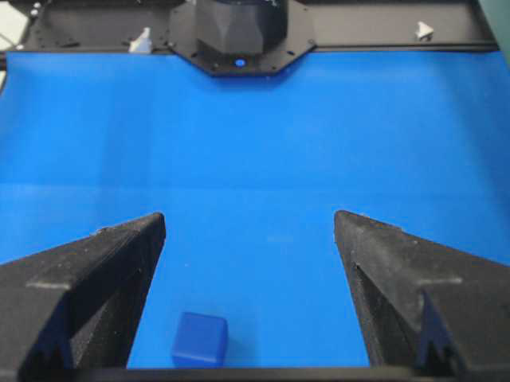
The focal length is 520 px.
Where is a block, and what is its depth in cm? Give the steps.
Pixel: (200, 340)
Edges: (175, 338), (227, 346)
Span in pixels = sqrt((227 - 175)^2 + (346 - 338)^2) = 53 px
Real span ≈ 4.5 cm
Distance = focal length * real span / span in pixels = 520 * 4.5 / 53 = 44.2 cm
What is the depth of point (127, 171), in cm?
57.0
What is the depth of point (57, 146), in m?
0.591
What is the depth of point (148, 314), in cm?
46.9
